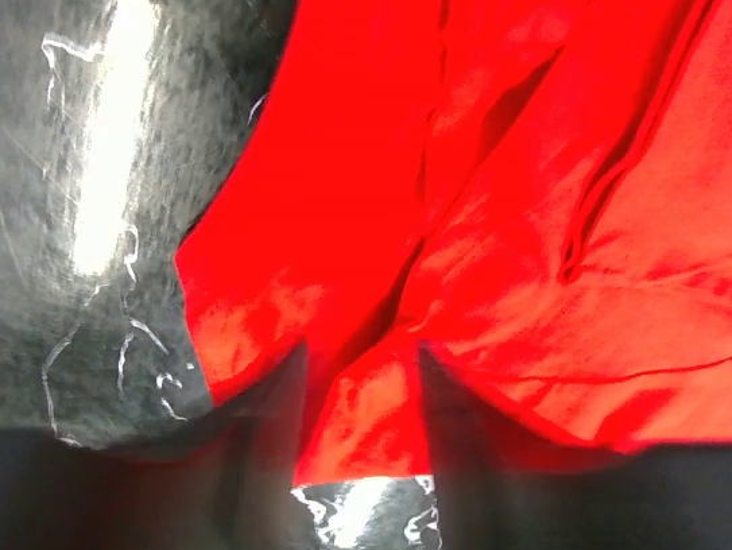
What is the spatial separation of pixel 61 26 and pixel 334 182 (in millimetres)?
79

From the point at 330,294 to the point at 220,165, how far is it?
53 mm

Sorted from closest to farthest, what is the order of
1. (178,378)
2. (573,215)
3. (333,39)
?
(333,39)
(573,215)
(178,378)

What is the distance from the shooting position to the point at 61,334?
0.170 metres

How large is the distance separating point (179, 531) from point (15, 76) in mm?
129

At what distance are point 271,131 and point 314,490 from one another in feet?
0.525

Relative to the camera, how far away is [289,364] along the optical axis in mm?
119

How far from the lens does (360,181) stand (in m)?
0.158

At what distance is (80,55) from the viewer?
132 mm

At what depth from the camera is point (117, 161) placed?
0.146m

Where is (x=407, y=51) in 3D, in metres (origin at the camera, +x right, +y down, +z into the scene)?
(0.011, -0.060, 0.141)

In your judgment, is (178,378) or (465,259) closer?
(465,259)

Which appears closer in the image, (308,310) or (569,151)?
(569,151)

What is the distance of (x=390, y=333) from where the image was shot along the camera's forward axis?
171 mm

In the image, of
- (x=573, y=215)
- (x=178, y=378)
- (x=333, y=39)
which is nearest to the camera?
(x=333, y=39)

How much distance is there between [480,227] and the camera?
0.535ft

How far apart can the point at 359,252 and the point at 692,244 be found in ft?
0.387

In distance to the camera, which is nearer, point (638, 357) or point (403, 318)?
point (403, 318)

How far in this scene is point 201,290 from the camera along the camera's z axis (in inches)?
6.50

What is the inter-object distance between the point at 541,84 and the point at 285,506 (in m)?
0.126

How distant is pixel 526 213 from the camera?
162mm

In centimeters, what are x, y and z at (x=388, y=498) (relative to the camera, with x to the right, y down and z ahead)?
(1.1, 10.5, 24.5)

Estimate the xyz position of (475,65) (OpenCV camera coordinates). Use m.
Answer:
(0.030, -0.057, 0.144)
